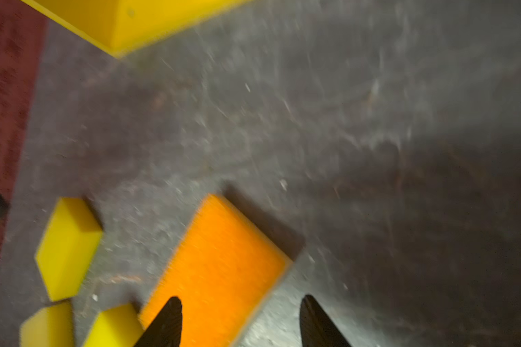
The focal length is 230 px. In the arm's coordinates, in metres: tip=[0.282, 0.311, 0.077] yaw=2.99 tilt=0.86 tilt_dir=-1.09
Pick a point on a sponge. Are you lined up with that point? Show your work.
Sponge: pixel (224, 272)
Going straight down, the gripper lands at: (291, 280)
Error right in the picture: about -0.037 m
Error up in the picture: about 0.004 m
Picture right, in the arm's axes = (cos(yaw), sin(yaw)) = (cos(2.99), sin(2.99)) = (-0.989, 0.151)
Picture up, in the arm's axes = (-sin(yaw), cos(yaw)) = (-0.151, -0.989)
Move = error right * picture right + error up * picture up = -0.037 * (-0.989, 0.151) + 0.004 * (-0.151, -0.989) = (0.036, -0.010) m
Target = tip + move = (0.282, 0.311) + (0.036, -0.010) = (0.318, 0.301) m
Distance to move = sqrt(0.036^2 + (-0.010)^2) = 0.037 m
Lined up (within 0.02 m)? 0.037 >= 0.02, so no
